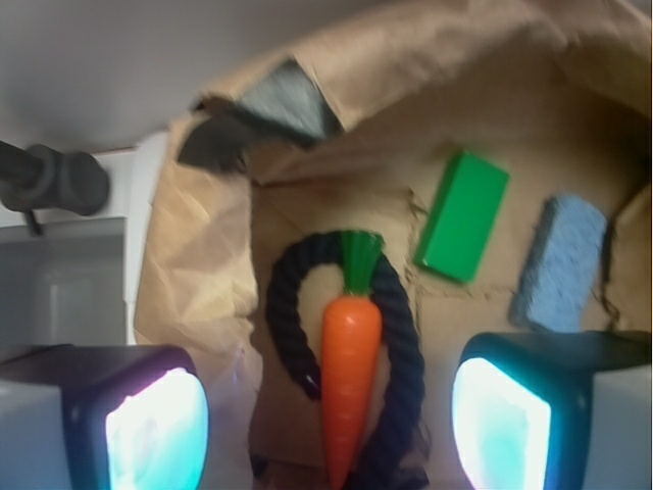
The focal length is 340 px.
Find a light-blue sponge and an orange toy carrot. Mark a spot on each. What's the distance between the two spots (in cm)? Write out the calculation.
Light-blue sponge: pixel (562, 262), depth: about 15.3 cm
Orange toy carrot: pixel (350, 352), depth: about 15.3 cm
Difference across the image: about 11.0 cm
Depth difference = 15.3 - 15.3 = 0.0 cm
Straight-line distance = sqrt(difference across the image^2 + depth difference^2) = sqrt(11.0^2 + 0.0^2) = 11.0 cm
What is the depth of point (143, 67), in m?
0.159
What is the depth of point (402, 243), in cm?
18.2
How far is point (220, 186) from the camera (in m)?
0.078
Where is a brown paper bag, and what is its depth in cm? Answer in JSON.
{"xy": [204, 264], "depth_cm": 8.5}
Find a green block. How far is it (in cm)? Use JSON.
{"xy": [463, 214], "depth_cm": 16.5}
